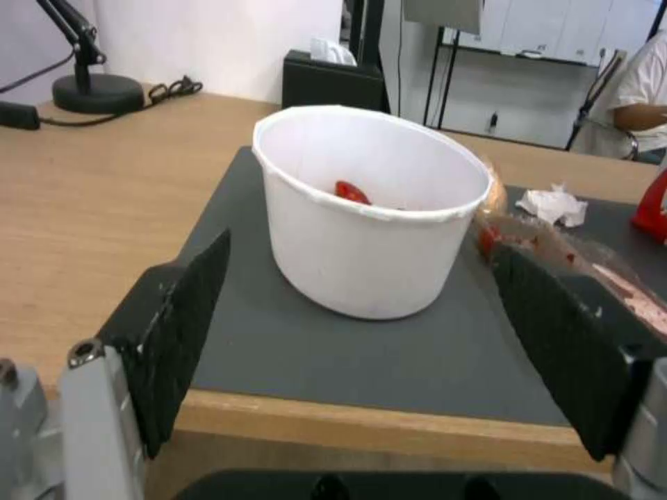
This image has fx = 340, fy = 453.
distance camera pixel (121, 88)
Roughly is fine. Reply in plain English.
About 62 centimeters from the camera.
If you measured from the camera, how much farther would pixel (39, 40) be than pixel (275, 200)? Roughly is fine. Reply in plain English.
Looks like 44 centimeters.
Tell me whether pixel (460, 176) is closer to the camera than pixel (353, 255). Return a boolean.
false
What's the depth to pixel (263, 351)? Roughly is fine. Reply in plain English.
I'd estimate 26 centimeters.
